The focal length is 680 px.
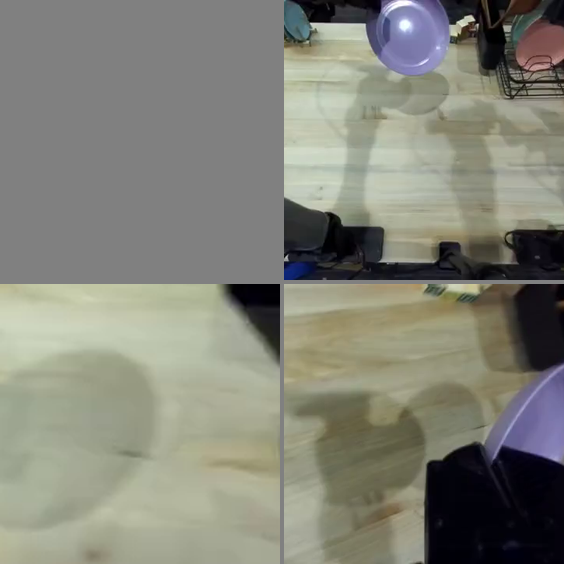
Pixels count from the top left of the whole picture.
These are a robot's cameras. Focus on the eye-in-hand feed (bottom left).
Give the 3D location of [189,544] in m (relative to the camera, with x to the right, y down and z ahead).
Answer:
(0.035, 0.087, 0.503)

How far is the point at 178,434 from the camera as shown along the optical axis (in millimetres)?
539

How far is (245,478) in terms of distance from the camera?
505 mm

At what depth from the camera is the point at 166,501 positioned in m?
0.521

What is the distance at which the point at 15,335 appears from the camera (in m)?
0.641

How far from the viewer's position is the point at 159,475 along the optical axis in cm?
53.1

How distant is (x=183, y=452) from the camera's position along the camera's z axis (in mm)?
531

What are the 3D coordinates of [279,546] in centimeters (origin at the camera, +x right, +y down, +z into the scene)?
(9.5, 8.4, 47.8)

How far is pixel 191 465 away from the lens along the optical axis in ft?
1.722

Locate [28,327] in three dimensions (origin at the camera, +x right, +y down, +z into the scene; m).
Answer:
(-0.105, -0.091, 0.638)

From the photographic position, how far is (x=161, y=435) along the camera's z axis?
543mm

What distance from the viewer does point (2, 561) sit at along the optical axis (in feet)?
1.819

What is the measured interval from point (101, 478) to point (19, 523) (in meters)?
0.078

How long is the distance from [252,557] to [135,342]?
8.28 inches

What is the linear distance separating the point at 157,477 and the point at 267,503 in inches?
3.45

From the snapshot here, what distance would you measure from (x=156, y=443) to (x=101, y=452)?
1.85 inches
